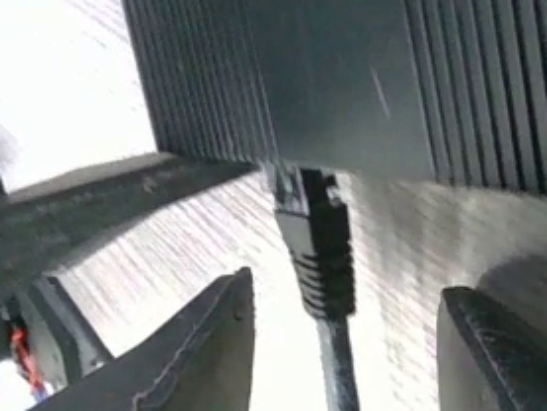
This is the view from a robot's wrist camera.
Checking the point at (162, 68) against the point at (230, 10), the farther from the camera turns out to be the point at (162, 68).
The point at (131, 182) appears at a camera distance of 6.5 in.
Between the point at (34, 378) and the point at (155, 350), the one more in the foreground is the point at (155, 350).
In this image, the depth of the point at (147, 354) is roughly 4.2 in.
